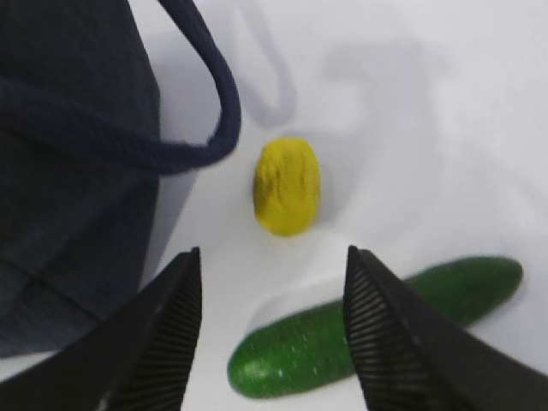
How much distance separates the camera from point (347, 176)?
1.001 feet

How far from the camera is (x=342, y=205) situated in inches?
11.60

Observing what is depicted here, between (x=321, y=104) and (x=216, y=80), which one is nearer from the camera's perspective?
(x=216, y=80)

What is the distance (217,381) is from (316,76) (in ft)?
0.790

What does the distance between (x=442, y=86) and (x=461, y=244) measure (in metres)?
0.132

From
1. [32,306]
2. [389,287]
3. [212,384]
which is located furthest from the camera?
[212,384]

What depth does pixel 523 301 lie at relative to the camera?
25.7cm

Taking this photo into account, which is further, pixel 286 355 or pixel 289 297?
pixel 289 297

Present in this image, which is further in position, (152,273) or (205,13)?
(205,13)

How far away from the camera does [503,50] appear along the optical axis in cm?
34.8

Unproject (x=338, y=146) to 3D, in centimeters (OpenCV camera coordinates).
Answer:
(4.7, -3.3, 31.8)

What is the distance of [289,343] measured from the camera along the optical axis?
21.6cm

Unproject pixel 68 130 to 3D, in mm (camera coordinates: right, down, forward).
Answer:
(-68, -19, 138)

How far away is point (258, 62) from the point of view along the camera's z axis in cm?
36.3

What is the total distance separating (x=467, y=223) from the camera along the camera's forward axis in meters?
0.283

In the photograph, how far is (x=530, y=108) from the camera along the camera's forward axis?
0.321 m

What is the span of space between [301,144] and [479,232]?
0.430 feet

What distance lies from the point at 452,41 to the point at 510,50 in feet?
0.152

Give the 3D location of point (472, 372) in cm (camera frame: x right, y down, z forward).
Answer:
(3.0, 2.8, 6.5)

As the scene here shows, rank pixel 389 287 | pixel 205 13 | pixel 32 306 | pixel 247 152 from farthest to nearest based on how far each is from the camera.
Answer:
pixel 205 13
pixel 247 152
pixel 32 306
pixel 389 287

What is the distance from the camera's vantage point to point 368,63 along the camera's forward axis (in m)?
0.353

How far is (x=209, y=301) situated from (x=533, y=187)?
232 mm

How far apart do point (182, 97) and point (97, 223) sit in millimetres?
168
